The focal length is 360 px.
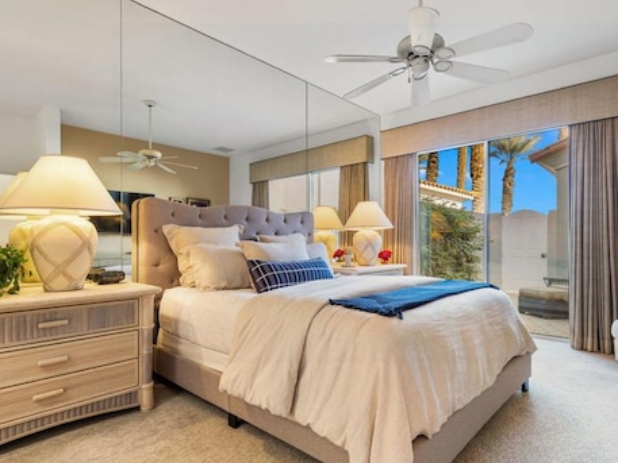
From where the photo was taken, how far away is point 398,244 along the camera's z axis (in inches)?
199

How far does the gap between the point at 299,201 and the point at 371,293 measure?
2289 mm

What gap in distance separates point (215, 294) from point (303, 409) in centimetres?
104

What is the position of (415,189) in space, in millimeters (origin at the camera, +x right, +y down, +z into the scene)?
(1471, -567, 4935)

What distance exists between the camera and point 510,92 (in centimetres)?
407

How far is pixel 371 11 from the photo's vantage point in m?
2.93

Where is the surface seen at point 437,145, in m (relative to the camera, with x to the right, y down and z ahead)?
(1.65, -1.10, 4.61)

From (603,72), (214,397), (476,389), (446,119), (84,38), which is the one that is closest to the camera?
(476,389)

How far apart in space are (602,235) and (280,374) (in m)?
3.55

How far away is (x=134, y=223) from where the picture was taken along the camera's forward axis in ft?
9.24

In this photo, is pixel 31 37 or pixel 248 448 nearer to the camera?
pixel 248 448

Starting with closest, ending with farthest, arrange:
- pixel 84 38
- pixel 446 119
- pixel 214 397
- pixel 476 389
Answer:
pixel 476 389, pixel 214 397, pixel 84 38, pixel 446 119

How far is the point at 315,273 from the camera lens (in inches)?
109

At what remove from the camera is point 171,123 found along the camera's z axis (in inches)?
121

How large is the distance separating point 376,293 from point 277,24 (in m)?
2.48

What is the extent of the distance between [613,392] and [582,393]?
24 centimetres

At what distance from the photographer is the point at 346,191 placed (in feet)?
16.0

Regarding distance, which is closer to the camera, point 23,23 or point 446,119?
point 23,23

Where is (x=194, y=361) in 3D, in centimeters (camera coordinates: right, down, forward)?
(-74, 84, 231)

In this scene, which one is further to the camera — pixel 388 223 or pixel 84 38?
pixel 388 223

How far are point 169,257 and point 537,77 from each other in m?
4.16

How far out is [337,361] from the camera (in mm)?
1484

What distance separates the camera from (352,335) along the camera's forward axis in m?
1.47
